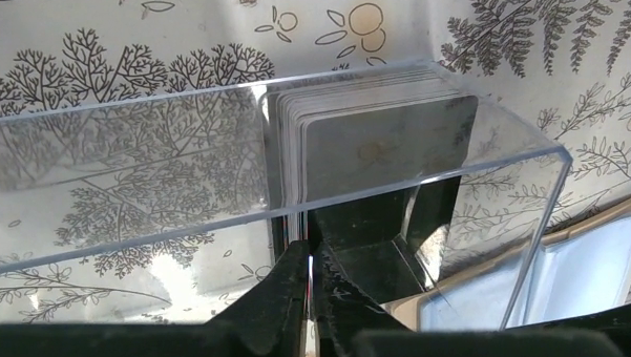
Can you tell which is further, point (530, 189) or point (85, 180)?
point (530, 189)

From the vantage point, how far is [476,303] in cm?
23.1

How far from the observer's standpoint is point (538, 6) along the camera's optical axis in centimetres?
15.5

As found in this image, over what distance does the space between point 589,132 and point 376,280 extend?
0.119 metres

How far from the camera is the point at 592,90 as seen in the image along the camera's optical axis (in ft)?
0.609

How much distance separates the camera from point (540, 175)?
0.207m

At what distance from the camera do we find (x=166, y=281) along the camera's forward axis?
173 millimetres

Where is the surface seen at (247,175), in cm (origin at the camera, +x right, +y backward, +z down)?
(-2.4, -15.6, -0.1)

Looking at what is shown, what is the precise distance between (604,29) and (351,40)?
102mm

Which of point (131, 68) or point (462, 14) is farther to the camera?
point (462, 14)

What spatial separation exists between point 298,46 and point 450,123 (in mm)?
51

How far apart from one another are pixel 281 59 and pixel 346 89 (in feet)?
0.071

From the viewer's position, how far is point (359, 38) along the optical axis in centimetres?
14.1

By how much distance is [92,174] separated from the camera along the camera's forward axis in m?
0.139

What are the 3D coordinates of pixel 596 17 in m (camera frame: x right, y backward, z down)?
(0.103, -0.165, -0.059)

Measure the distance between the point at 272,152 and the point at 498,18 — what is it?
88 millimetres

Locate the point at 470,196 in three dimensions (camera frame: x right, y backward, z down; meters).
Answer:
(0.069, -0.201, 0.008)

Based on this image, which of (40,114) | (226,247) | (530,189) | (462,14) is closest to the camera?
(40,114)

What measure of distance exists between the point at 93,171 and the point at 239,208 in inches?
1.93

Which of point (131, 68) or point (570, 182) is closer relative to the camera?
point (131, 68)

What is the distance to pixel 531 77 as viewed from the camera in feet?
0.562

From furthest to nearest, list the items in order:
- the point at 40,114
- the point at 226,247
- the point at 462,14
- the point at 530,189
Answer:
the point at 530,189 → the point at 226,247 → the point at 462,14 → the point at 40,114

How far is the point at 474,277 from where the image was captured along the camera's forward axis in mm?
222
